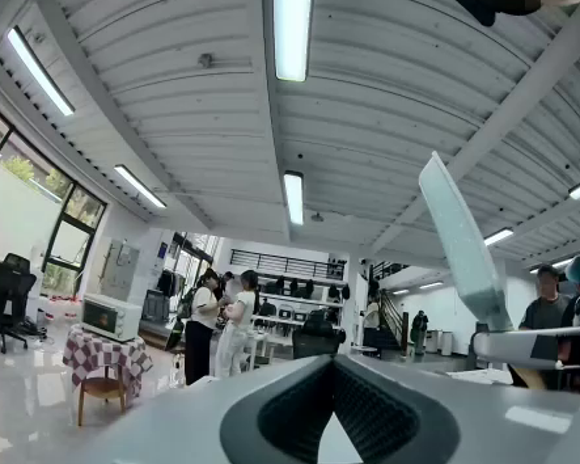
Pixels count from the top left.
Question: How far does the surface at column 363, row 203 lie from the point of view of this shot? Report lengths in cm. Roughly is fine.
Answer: 299

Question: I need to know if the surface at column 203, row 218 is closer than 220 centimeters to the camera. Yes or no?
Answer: no

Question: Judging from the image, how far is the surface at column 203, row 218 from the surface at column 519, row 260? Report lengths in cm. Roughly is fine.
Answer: 803

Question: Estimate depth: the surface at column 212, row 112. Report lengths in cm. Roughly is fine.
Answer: 201

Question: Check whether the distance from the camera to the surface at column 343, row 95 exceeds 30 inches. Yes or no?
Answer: yes

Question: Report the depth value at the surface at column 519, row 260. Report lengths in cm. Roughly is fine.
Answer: 299

